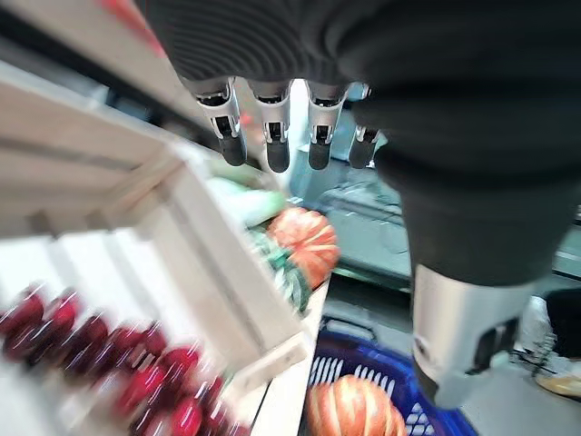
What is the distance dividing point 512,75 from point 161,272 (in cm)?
45.4

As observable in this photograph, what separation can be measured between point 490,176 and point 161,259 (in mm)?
460

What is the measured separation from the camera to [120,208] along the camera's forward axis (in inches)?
16.29

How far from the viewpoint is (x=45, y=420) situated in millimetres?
214

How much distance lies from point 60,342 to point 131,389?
0.07m

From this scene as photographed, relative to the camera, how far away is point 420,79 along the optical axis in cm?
4.8

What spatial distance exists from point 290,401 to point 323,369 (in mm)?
364

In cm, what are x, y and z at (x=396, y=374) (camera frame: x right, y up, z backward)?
(22.4, -31.1, -64.2)

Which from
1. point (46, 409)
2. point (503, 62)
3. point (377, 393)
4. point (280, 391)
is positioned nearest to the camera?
point (503, 62)

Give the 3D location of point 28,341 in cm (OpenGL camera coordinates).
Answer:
(-21.5, -8.4, -22.9)

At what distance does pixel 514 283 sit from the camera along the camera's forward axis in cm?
6.1

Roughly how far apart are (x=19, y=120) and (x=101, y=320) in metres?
0.18

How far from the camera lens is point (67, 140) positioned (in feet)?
0.90

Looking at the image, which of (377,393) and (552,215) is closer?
(552,215)

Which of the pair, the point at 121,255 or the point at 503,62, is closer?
the point at 503,62

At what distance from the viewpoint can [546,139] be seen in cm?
4.5

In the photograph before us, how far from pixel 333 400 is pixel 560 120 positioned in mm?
602

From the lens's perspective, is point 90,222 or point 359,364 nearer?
point 90,222

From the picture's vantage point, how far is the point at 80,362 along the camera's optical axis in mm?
247

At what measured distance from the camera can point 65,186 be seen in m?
0.32

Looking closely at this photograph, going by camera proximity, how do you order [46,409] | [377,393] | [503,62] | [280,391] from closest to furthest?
[503,62] < [46,409] < [280,391] < [377,393]

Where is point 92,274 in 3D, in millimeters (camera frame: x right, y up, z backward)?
(-230, -43, -323)

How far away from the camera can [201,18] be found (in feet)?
0.20
